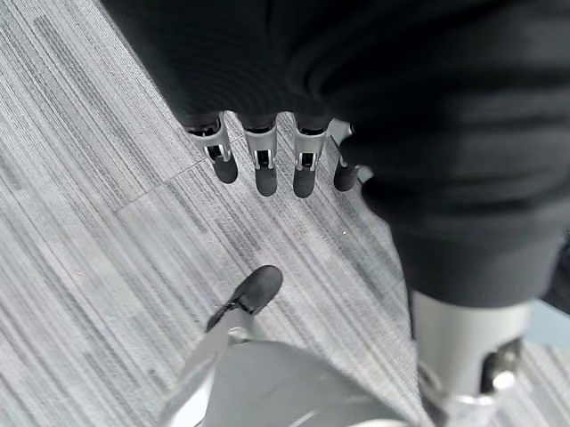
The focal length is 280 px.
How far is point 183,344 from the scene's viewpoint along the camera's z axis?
519 millimetres

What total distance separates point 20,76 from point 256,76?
2.320 ft

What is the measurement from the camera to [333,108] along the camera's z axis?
64 millimetres

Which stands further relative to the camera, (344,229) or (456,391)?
(344,229)

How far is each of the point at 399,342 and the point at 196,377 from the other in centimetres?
45.5

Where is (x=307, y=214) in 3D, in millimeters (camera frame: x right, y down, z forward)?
(34, -29, 575)

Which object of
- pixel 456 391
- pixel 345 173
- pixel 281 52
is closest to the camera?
pixel 281 52

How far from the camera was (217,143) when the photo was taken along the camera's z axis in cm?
14.5

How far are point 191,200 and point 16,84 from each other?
38.2 cm

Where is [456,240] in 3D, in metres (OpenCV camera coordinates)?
(0.035, 0.003, 0.060)

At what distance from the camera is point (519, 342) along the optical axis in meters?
0.07

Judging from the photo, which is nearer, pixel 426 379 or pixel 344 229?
pixel 426 379

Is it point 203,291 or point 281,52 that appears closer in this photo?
point 281,52

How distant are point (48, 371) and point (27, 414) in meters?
0.08

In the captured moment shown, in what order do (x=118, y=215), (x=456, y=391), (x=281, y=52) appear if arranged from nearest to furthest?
(x=281, y=52), (x=456, y=391), (x=118, y=215)

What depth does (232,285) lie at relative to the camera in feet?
1.77

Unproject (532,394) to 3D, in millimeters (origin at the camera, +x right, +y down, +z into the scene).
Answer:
(541, 374, 623)

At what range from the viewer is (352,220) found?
0.59 meters

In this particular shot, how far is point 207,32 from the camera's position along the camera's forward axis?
2.41 inches

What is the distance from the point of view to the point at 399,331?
1.914 ft

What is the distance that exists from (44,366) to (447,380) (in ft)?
2.13

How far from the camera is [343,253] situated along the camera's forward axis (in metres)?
0.58
